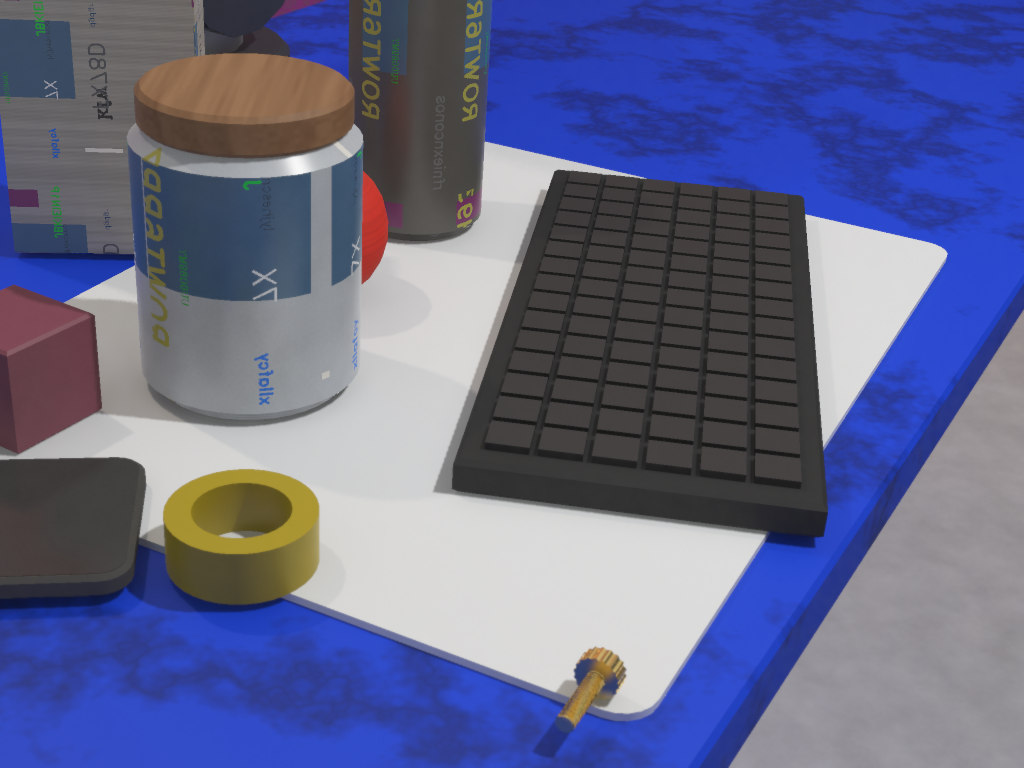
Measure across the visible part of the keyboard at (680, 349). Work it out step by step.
Actual size ≈ 12.8 cm
Edges: (501, 326), (816, 367)
Size in pixels = √((816 − 501)² + (367 − 326)²) = 318 px
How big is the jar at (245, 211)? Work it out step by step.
Actual size ≈ 13.8 cm
Edges: (245, 53), (245, 419)
Size in pixels = 419 − 53 = 366 px
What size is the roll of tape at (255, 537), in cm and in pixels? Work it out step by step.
Actual size ≈ 4.8 cm
Edges: (164, 537), (319, 537)
Size in pixels = 319 − 164 = 155 px
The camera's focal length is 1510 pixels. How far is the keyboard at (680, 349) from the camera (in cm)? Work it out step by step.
Distance = focal length × actual size ÷ size in pixels = 1510 × 12.8 ÷ 318 = 60.8 cm
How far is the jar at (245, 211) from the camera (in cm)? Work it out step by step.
Distance = focal length × actual size ÷ size in pixels = 1510 × 13.8 ÷ 366 = 56.9 cm
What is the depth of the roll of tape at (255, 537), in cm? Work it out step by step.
Distance = focal length × actual size ÷ size in pixels = 1510 × 4.8 ÷ 155 = 46.8 cm
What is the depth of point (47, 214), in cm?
68.0
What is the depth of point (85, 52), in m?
0.646
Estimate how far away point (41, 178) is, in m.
0.672
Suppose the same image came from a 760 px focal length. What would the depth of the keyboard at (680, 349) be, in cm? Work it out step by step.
Distance = focal length × actual size ÷ size in pixels = 760 × 12.8 ÷ 318 = 30.6 cm
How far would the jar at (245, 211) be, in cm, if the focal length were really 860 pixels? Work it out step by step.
Distance = focal length × actual size ÷ size in pixels = 860 × 13.8 ÷ 366 = 32.4 cm
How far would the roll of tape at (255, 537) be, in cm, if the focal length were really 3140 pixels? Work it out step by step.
Distance = focal length × actual size ÷ size in pixels = 3140 × 4.8 ÷ 155 = 97.2 cm
